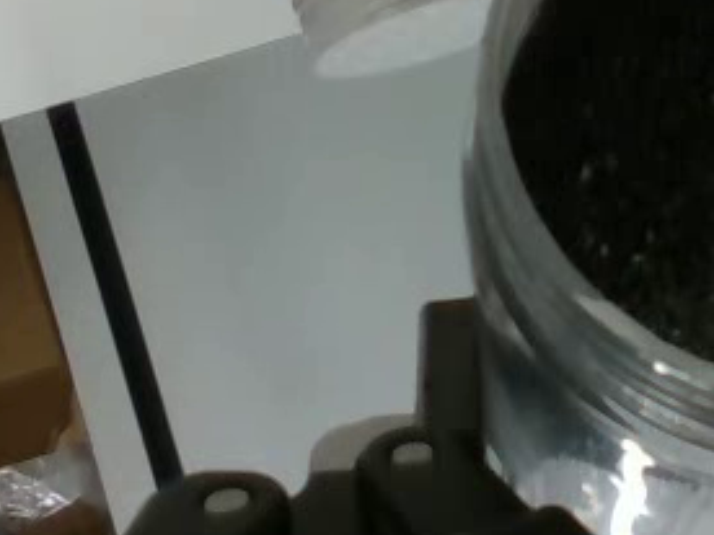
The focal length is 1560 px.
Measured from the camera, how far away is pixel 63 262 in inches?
46.56

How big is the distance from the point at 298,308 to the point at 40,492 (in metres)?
0.384

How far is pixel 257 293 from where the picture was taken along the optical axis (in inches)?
46.52

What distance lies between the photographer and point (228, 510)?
138mm

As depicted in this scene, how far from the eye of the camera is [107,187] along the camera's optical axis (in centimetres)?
119.7

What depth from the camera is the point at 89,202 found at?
0.984m

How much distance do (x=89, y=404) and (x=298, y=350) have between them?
0.519 feet

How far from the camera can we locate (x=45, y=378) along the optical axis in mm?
1351

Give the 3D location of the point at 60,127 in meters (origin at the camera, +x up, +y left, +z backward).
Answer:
(0.087, 0.182, -0.978)

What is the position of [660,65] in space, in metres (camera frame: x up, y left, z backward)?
(0.023, -0.034, -0.174)

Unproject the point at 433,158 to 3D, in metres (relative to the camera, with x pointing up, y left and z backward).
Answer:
(0.081, -0.056, -1.159)

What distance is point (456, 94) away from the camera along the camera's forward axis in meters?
1.155

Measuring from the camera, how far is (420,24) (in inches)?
15.47

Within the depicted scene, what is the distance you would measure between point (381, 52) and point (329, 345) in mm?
771

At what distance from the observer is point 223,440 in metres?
1.185
